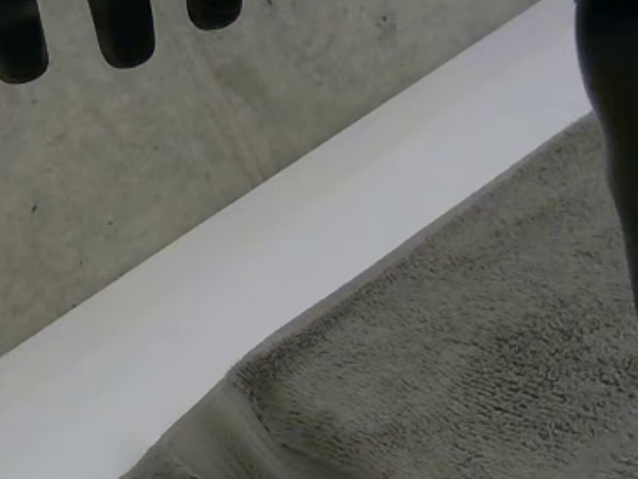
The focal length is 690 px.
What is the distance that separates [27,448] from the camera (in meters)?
0.446

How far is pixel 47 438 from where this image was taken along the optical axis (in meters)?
0.450

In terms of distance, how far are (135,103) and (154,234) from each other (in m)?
0.128

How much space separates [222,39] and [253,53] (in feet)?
0.116

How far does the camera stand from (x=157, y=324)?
54.1 cm

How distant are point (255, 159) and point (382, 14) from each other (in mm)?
215

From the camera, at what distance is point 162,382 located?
1.531 ft

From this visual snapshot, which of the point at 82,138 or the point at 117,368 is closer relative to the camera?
the point at 117,368

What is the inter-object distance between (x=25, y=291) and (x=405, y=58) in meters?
0.478

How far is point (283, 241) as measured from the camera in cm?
56.9

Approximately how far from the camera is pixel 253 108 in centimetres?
70.9

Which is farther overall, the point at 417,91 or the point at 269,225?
the point at 417,91

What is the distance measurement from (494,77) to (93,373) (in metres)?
0.466

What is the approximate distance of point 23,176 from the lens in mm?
607

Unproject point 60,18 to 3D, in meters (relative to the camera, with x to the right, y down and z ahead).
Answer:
(-0.235, -0.202, 0.611)

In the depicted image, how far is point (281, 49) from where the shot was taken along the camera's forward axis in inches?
28.24

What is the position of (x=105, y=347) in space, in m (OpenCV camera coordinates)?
(-0.173, 0.088, 0.536)

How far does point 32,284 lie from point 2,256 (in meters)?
0.038

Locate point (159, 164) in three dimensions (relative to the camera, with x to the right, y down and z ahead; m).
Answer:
(-0.157, -0.074, 0.667)

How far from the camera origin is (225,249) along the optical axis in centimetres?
60.5
